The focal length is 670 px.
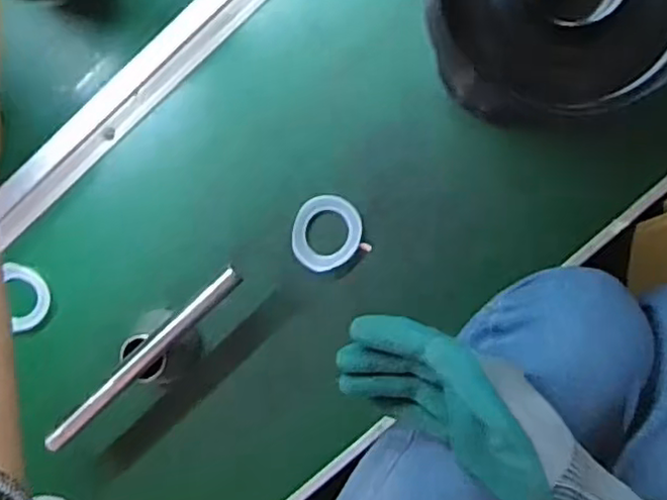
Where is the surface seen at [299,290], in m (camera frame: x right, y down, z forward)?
(-0.028, 0.034, 0.563)

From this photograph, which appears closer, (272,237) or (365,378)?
(365,378)

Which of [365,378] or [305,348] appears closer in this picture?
[365,378]

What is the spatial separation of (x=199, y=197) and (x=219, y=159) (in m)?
0.037

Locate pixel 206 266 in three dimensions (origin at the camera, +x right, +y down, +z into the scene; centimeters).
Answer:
(-10.8, 1.4, 57.2)

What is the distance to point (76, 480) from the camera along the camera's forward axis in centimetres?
58.8

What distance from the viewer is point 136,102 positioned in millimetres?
569

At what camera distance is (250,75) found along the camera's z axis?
1.834 ft

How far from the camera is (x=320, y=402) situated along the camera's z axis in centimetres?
58.5

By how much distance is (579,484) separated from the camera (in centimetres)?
37.0

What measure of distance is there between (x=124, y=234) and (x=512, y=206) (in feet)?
1.090

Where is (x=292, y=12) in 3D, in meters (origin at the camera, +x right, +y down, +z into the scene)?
(-0.034, -0.195, 0.547)

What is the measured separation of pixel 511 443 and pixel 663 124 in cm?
41.7

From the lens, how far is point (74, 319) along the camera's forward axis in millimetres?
581

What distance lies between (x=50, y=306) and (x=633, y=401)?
463 millimetres

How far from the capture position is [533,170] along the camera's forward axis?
56.1 cm

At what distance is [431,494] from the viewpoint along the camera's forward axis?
481 mm

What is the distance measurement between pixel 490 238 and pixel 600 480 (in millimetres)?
237

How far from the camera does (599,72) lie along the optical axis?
33.8cm

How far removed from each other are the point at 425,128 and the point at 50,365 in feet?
1.238

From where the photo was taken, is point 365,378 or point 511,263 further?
point 511,263
